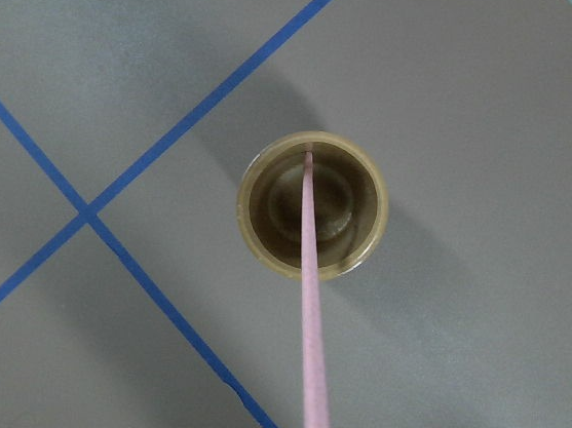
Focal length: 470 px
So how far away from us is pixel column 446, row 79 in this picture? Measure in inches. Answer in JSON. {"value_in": 14.7}
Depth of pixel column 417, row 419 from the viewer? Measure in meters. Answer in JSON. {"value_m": 0.387}
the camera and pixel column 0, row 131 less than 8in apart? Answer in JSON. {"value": false}
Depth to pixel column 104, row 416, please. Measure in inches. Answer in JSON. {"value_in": 15.8}
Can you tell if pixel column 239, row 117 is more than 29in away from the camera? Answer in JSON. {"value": false}
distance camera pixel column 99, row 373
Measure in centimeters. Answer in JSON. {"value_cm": 39.9}
